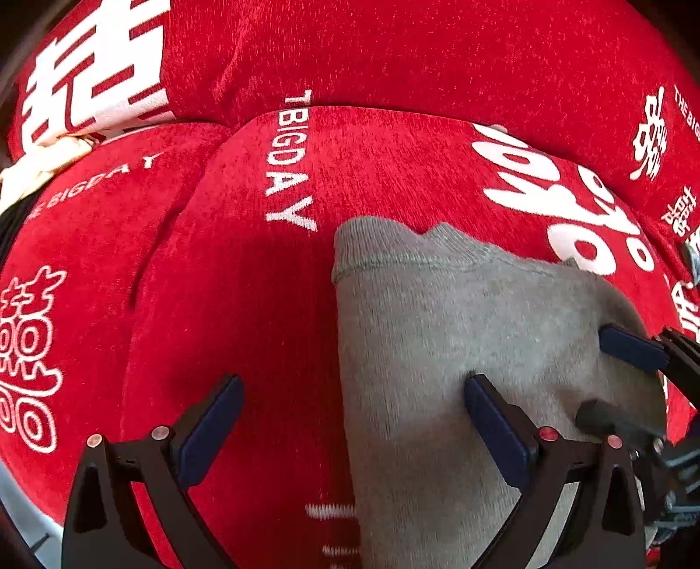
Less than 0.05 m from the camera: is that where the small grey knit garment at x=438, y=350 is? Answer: no
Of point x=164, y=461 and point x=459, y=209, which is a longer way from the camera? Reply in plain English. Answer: Probably point x=459, y=209.
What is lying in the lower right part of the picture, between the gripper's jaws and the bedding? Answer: It is a grey piece of cloth that looks like a knit garment.
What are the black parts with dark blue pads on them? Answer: They are the jaws of a gripper.
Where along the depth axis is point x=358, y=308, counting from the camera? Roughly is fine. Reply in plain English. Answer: 0.11 m from the camera.
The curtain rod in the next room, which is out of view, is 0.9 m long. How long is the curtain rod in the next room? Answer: The curtain rod is 0.9 m long.
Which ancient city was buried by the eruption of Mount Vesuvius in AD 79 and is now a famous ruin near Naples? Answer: Pompeii
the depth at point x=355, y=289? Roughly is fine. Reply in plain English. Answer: It's about 0.11 m away.
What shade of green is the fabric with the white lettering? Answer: The fabric with the white lettering is not green; it is red.
